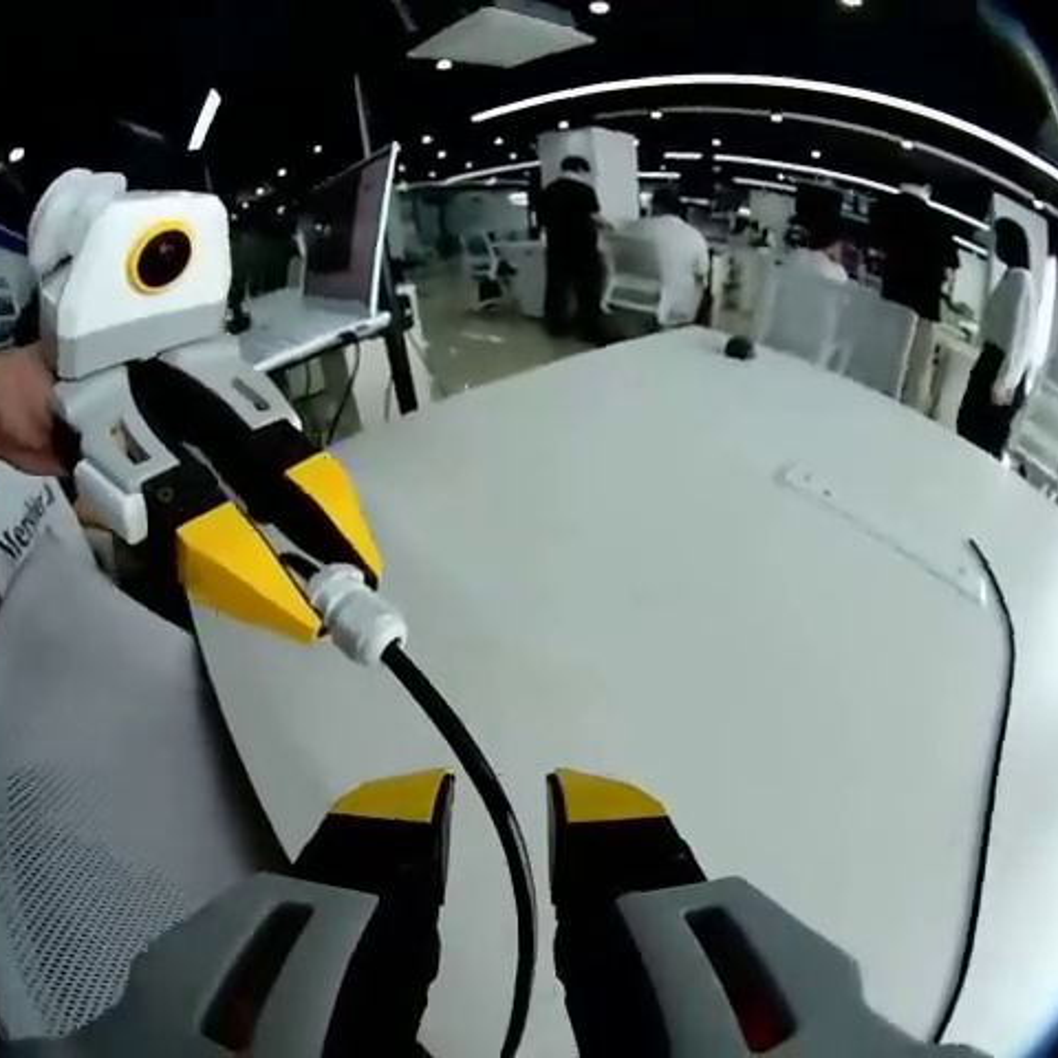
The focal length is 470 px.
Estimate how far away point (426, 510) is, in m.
0.452
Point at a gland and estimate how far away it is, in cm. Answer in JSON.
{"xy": [351, 613], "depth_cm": 11.4}
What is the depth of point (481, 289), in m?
3.978
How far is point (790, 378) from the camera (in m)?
0.722
